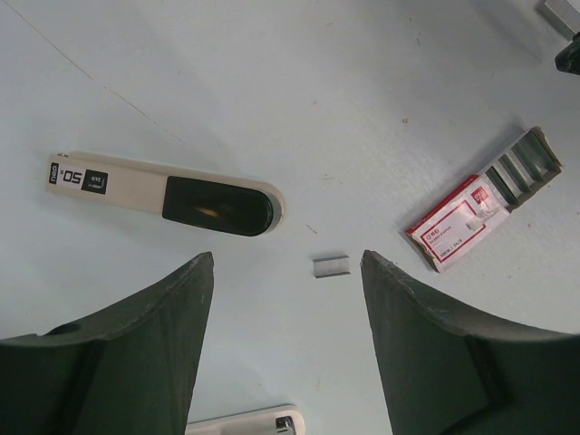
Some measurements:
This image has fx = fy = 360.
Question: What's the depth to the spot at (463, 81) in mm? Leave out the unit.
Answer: 258

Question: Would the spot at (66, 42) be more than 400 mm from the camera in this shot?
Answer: nope

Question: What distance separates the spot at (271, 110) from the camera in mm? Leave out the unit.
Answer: 252

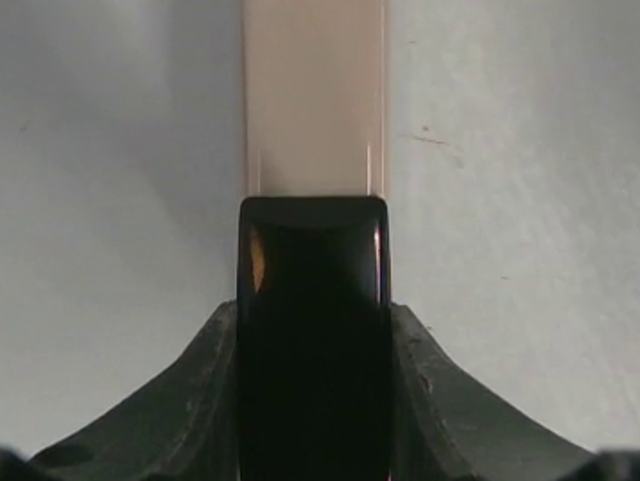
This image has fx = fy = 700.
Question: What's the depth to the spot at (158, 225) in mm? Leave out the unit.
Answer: 172

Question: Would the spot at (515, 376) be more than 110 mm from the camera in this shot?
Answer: yep

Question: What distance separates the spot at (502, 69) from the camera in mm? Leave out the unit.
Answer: 166

